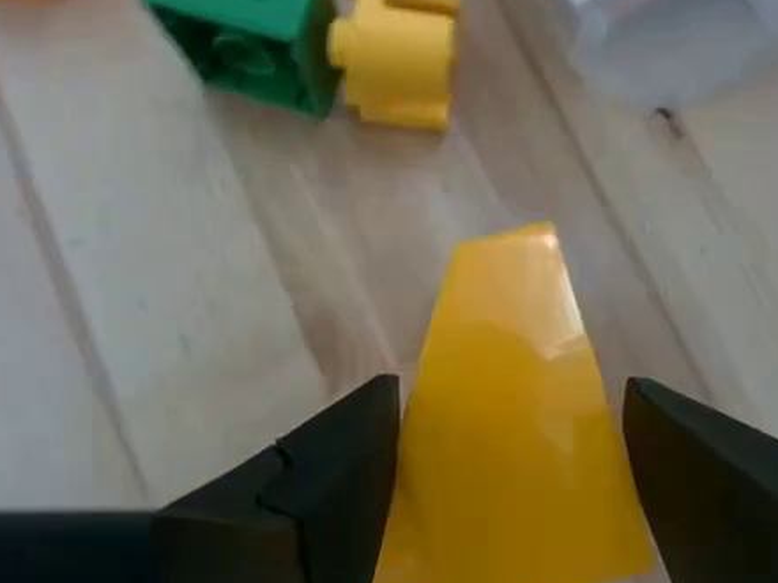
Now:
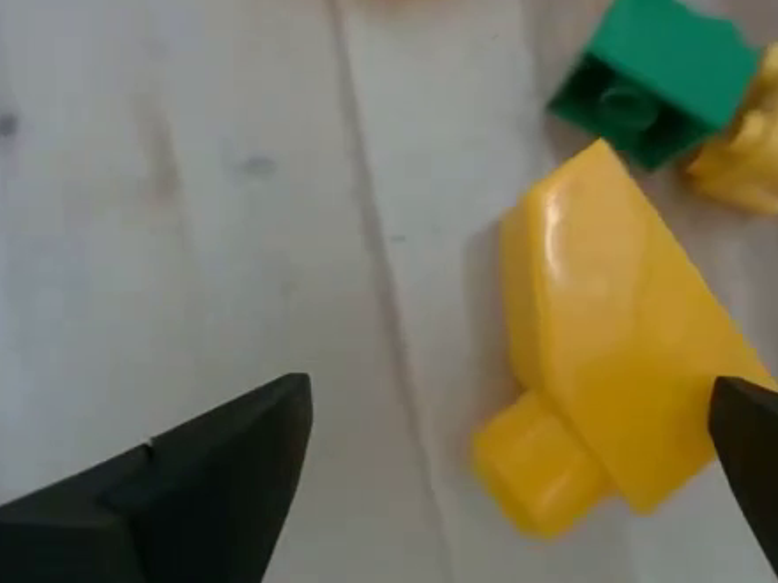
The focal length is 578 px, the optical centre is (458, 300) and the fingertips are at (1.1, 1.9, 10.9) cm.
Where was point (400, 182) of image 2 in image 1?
[69, 190]
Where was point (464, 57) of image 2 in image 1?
[116, 58]
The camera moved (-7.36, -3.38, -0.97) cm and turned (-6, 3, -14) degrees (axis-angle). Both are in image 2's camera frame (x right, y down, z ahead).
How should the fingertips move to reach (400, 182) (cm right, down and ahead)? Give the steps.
Match in image 1: (69, 190)
Lens distortion: small
Corrected for the turn = (69, 190) rotated by (6, -3, 14) degrees = (58, 18)
Parallax in x = 58 - 400 = -342 px
Pixels from centre = 58 - 458 = -400 px
Depth = (focal length * move right - pixels from centre * move ahead) / parallax = (578 * (-7.36) - (-400) * (-0.97)) / (-342) = (-4254.08 - 388) / (-342) = -4642.08 / (-342) = 13.6 cm
Right of the camera = (x - centre x) * depth / focal length = (400 - 458) * 13.6 / 578 = -1.4 cm
Down from the camera = (y - centre y) * depth / focal length = (182 - 300) * 13.6 / 578 = -2.8 cm
Offset = (right, down, depth) - fingertips = (-1.4, -2.8, 13.6) - (1.1, 1.9, 10.9) = (-2.5, -4.7, 2.7) cm
If I closed now, would that point be between the fingertips? no
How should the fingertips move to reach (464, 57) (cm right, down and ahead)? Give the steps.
Match in image 1: (116, 58)
Lens distortion: small
Corrected for the turn = (116, 58) rotated by (6, -3, 14) degrees = (136, -114)
Parallax in x = 136 - 464 = -328 px
Pixels from centre = 136 - 458 = -322 px
Depth = (focal length * move right - pixels from centre * move ahead) / parallax = (578 * (-7.36) - (-322) * (-0.97)) / (-328) = (-4254.08 - 312.34) / (-328) = -4566.42 / (-328) = 13.9 cm
Right of the camera = (x - centre x) * depth / focal length = (464 - 458) * 13.9 / 578 = 0.1 cm
Down from the camera = (y - centre y) * depth / focal length = (57 - 300) * 13.9 / 578 = -5.8 cm
Offset = (right, down, depth) - fingertips = (0.1, -5.8, 13.9) - (1.1, 1.9, 10.9) = (-1.0, -7.7, 3.0) cm
If I closed now, would that point be between the fingertips? no
